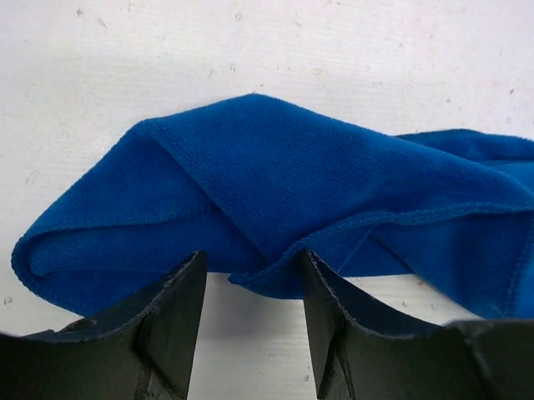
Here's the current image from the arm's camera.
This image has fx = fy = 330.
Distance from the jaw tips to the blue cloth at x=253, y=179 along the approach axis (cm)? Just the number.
2.8
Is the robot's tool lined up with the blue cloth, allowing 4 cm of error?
yep
